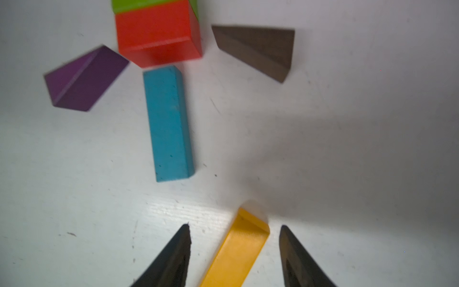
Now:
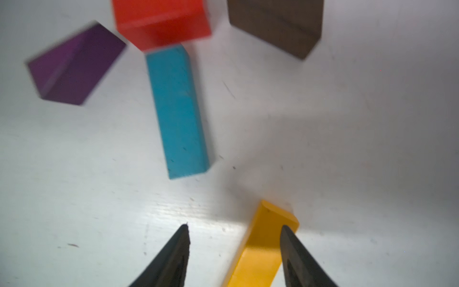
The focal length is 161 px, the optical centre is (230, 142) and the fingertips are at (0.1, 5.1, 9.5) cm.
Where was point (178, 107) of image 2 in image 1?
[167, 119]
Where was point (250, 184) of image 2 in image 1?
[229, 191]
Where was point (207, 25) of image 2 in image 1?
[197, 49]
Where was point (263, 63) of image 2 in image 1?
[246, 83]
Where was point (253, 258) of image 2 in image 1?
[226, 260]
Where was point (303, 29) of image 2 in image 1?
[276, 60]
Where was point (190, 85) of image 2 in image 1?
[179, 100]
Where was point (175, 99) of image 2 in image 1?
[166, 111]
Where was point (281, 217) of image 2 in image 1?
[254, 225]
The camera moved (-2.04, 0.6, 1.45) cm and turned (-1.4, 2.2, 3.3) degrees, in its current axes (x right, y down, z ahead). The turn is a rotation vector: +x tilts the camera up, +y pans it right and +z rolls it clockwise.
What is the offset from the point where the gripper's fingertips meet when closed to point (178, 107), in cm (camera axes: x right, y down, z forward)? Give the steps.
In image 1: (167, 119)
Lens distortion: small
Without the rotation = (167, 119) rotated by (1.4, -2.2, -3.3) degrees = (158, 118)
Shift in x = 158 - 178 = -20 px
Pixels from centre = 158 - 230 = -72 px
Depth = (focal length * move right - pixels from centre * move ahead) / shift = (161 * (-2.04) - (-72) * 1.45) / (-20) = (-328.44 - (-104.4)) / (-20) = -224.04 / (-20) = 11.2 cm
Right of the camera = (x - centre x) * depth / focal length = (178 - 230) * 11.2 / 161 = -3.6 cm
Down from the camera = (y - centre y) * depth / focal length = (107 - 142) * 11.2 / 161 = -2.4 cm
Offset = (right, down, depth) - fingertips = (-3.6, -2.4, 11.2) - (0.1, 5.1, 9.5) = (-3.7, -7.5, 1.7) cm
Between the fingers? no
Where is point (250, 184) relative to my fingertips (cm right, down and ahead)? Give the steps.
In image 1: (229, 191)
Lens distortion: small
Without the rotation = (229, 191) rotated by (1.4, -2.2, -3.3) degrees = (226, 187)
Shift in x = 226 - 250 = -24 px
Pixels from centre = 226 - 230 = -4 px
Depth = (focal length * move right - pixels from centre * move ahead) / shift = (161 * (-2.04) - (-4) * 1.45) / (-24) = (-328.44 - (-5.8)) / (-24) = -322.64 / (-24) = 13.4 cm
Right of the camera ~ 1.7 cm
Down from the camera ~ 3.2 cm
Offset = (right, down, depth) - fingertips = (1.7, 3.2, 13.4) - (0.1, 5.1, 9.5) = (1.6, -1.9, 3.9) cm
Between the fingers? no
